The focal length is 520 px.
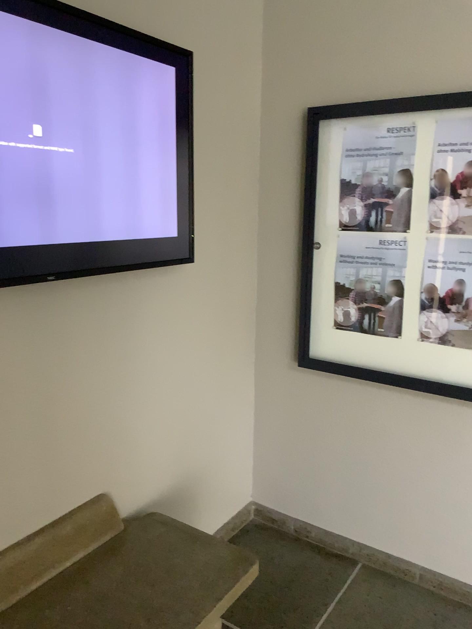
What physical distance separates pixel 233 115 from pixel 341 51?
0.50 m

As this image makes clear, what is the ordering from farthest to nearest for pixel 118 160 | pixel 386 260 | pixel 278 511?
pixel 278 511, pixel 386 260, pixel 118 160

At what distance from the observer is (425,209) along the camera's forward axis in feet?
6.62

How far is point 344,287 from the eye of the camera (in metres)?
2.27

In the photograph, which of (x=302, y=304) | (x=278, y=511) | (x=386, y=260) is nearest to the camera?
(x=386, y=260)

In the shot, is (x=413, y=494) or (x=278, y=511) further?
(x=278, y=511)

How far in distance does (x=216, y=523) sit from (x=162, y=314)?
115cm

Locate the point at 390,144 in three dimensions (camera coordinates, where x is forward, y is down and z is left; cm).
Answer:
(205, -64, -61)

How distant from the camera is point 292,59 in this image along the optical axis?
2.23m

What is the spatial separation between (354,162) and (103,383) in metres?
1.33

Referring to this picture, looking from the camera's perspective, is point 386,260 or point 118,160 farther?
point 386,260

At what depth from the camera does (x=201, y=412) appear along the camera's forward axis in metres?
2.29

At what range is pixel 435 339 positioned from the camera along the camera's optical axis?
2.09 metres

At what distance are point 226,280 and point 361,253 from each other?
0.60 meters

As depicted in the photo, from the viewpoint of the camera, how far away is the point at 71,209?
149 centimetres

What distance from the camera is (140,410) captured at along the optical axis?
77.2 inches

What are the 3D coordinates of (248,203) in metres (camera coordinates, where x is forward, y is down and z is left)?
(2.39, -0.47, -0.06)

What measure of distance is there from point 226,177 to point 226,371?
873mm

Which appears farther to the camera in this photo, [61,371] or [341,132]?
[341,132]

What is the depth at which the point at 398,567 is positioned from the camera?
2.30 meters

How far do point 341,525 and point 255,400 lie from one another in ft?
2.32

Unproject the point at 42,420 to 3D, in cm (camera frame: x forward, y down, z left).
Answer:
(159, 34, 59)

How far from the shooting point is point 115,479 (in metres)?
1.90
